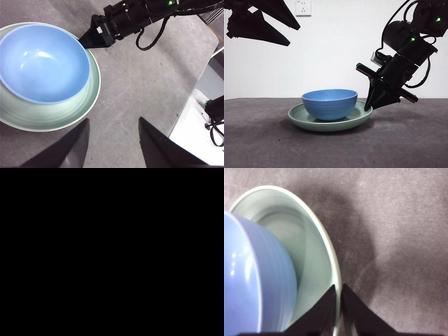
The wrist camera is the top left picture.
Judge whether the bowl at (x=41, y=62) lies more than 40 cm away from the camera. no
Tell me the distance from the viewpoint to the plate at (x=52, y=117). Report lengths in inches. ~9.9 in
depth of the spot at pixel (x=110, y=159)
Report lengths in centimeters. ~28.6 cm
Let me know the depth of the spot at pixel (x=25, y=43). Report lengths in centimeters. ~26.1 cm
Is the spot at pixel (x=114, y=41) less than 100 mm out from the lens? no
